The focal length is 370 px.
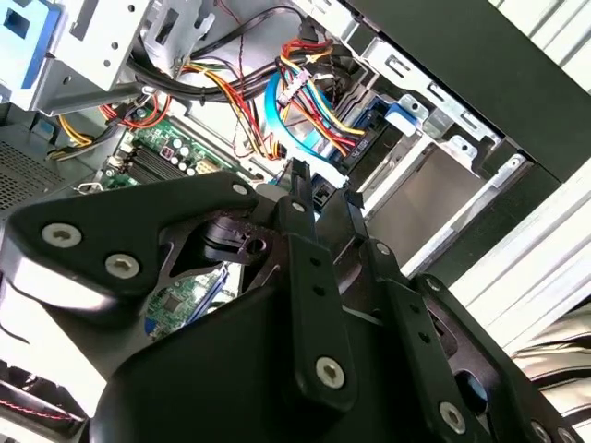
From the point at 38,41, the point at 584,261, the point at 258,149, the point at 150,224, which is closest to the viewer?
the point at 150,224

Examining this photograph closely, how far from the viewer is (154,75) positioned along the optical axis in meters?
0.261

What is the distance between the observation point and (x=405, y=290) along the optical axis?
9.9cm

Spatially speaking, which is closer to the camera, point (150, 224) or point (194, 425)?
point (194, 425)

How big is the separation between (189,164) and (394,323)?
1.020 feet

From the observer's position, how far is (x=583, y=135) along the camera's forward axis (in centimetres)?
17.7

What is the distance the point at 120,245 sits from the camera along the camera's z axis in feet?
0.233

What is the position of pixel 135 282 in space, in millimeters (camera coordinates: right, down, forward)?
(-29, 11, 66)

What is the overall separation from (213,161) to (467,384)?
310mm

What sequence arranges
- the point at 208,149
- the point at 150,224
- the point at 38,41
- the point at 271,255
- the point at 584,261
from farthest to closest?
the point at 584,261 → the point at 208,149 → the point at 38,41 → the point at 271,255 → the point at 150,224

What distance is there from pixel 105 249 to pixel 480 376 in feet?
0.314

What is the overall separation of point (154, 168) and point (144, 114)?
0.052m

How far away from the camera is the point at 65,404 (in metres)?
0.322

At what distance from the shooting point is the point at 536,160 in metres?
0.184

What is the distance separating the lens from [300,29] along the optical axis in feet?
0.871

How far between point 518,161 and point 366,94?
9.4 centimetres

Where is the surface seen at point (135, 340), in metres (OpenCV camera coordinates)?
(-0.030, 0.023, 0.068)

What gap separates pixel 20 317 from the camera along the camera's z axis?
0.219 feet

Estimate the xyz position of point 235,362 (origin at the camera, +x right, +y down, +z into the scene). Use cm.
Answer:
(-1.1, 2.6, 6.6)

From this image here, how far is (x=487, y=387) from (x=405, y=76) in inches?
5.56

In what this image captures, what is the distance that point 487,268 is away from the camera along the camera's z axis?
407 millimetres

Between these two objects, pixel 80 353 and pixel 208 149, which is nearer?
pixel 80 353

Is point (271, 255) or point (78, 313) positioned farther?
point (271, 255)
